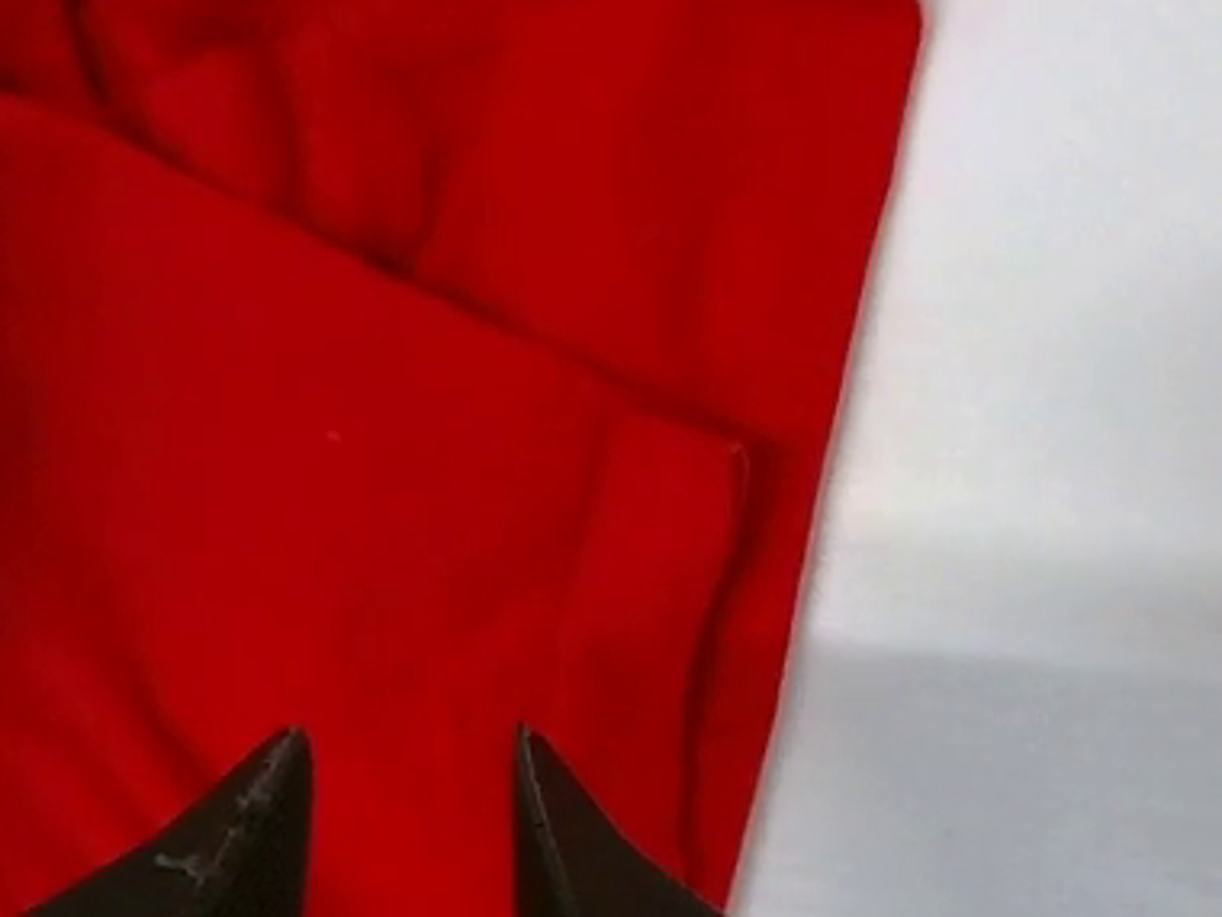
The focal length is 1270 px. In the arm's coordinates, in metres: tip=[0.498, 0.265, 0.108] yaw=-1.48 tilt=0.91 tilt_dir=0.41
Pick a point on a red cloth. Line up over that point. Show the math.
Red cloth: at (310, 320)
Going straight down, the gripper lands at: (589, 699)
Offset right in the picture ~ -0.052 m
Offset up in the picture ~ 0.068 m
Picture right, in the arm's axes = (cos(yaw), sin(yaw)) = (cos(-1.48), sin(-1.48)) = (0.091, -0.996)
Picture up, in the arm's axes = (-sin(yaw), cos(yaw)) = (0.996, 0.091)
Move = offset right * picture right + offset up * picture up = -0.052 * (0.091, -0.996) + 0.068 * (0.996, 0.091) = (0.063, 0.058) m
New position = tip + move = (0.498, 0.265) + (0.063, 0.058) = (0.561, 0.323) m
Distance to move = sqrt(0.063**2 + 0.058**2) = 0.086 m
Lined up before the move (within 0.02 m)? 0.086 >= 0.02, so no
